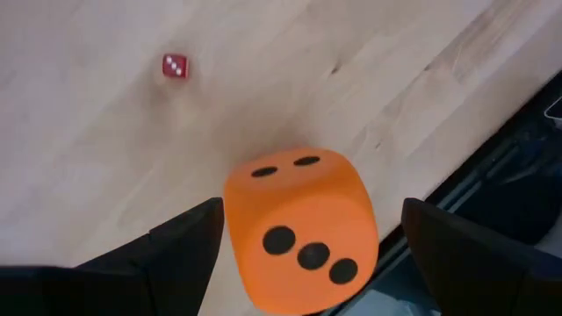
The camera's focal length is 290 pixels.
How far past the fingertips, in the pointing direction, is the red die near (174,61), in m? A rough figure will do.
about 0.09 m

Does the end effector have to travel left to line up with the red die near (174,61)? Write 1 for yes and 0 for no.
1

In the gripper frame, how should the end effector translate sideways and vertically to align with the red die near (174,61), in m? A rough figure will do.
left by 0.08 m; up by 0.05 m

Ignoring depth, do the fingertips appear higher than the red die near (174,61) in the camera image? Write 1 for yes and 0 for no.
0

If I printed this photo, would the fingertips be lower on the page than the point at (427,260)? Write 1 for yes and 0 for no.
0

